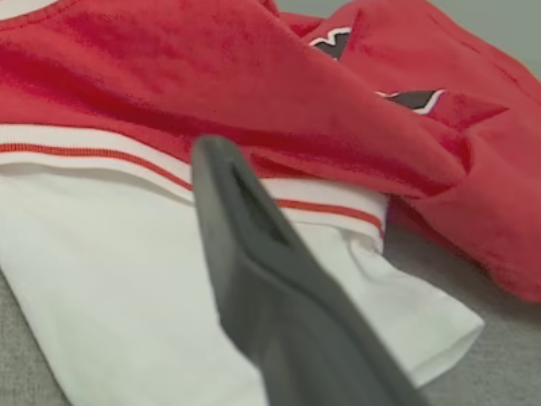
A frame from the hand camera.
When you look at this photo, can you tell me which of the two, the point at (269, 220) or the point at (207, 51), is positioned farther away from the camera that took it? -> point at (207, 51)
In this picture, how far from the camera is the point at (58, 386)? In inches, please. -> 6.8
The point at (375, 304) — depth? In inches, please. -> 9.2
